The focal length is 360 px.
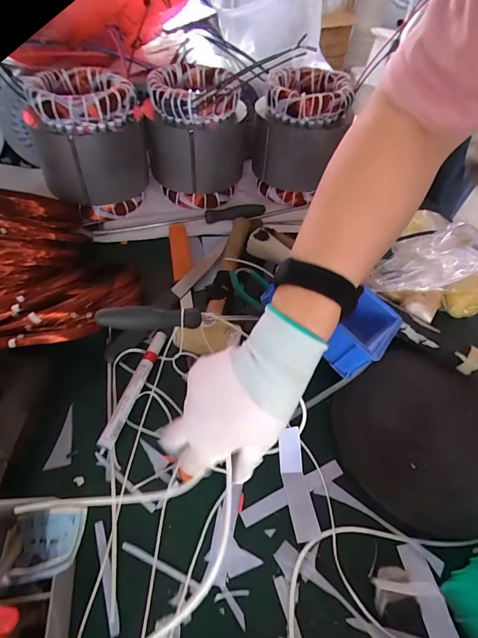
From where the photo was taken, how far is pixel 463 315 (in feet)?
1.601

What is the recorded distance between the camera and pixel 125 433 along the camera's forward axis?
0.358 meters

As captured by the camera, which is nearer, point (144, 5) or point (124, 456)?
point (124, 456)

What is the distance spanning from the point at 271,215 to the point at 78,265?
33.1cm

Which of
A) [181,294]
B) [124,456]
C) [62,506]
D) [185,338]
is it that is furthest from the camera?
[181,294]

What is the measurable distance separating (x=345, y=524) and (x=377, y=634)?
0.077 meters

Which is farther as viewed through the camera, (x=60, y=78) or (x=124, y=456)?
(x=60, y=78)

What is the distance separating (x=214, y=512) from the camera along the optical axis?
1.063ft

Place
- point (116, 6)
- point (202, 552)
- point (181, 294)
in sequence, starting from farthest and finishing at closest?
point (116, 6) → point (181, 294) → point (202, 552)

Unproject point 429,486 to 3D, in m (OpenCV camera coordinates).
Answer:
(0.188, 0.165, 0.353)

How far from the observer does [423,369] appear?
0.430 meters

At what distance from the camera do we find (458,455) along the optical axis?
36.8cm

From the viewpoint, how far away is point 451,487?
35.0 cm

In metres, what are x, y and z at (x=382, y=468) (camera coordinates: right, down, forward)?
(0.147, 0.153, 0.367)

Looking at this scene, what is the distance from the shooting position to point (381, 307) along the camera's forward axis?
0.436m

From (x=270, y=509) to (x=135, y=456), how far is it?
139 mm

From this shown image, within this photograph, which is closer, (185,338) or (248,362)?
(248,362)

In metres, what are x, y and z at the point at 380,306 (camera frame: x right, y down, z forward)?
(0.172, -0.015, 0.436)

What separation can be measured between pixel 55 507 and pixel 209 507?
0.130m

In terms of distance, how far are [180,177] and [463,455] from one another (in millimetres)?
532

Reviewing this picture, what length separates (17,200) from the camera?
0.463 m

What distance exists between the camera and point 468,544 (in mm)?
325

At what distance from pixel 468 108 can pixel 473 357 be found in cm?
29.3
